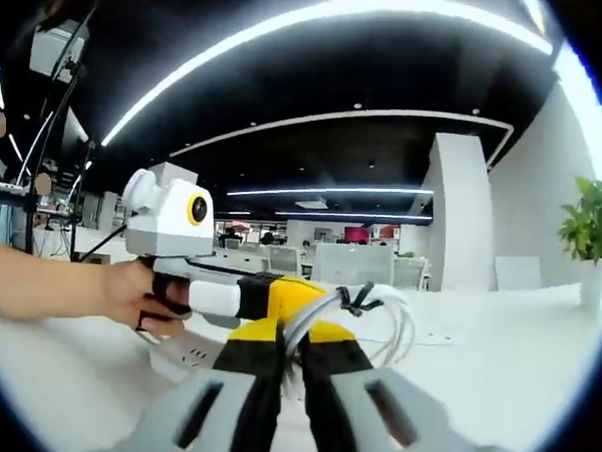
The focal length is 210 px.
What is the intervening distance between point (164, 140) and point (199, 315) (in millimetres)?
4313

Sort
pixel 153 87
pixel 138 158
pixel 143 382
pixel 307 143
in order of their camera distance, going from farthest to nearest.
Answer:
pixel 138 158 > pixel 307 143 > pixel 153 87 > pixel 143 382

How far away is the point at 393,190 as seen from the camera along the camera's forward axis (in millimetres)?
4260

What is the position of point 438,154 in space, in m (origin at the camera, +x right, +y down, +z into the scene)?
(1.887, -0.980, 2.329)

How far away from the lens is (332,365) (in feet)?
0.215

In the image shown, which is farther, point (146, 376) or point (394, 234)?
point (394, 234)

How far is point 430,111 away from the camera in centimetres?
209.0

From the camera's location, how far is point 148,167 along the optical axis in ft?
14.088

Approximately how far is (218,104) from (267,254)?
223.5cm

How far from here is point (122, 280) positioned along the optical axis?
0.129 meters

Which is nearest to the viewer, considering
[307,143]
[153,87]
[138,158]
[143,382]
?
[143,382]

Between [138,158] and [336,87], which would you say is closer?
[336,87]

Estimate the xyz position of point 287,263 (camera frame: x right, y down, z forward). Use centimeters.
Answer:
(-16.1, 44.9, 250.3)

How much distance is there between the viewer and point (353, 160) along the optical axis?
367.1 centimetres

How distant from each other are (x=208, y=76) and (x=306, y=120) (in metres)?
1.477

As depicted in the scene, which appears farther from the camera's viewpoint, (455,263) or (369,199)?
(369,199)

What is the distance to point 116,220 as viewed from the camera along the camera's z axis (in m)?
4.676

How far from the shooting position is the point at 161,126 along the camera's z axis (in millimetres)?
2853

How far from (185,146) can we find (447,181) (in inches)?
177.68

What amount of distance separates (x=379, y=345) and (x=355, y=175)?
4.224 meters

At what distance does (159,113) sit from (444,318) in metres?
3.947

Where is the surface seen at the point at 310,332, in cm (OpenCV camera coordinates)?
(0.5, 4.8, 8.7)

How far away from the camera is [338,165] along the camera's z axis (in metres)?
3.942
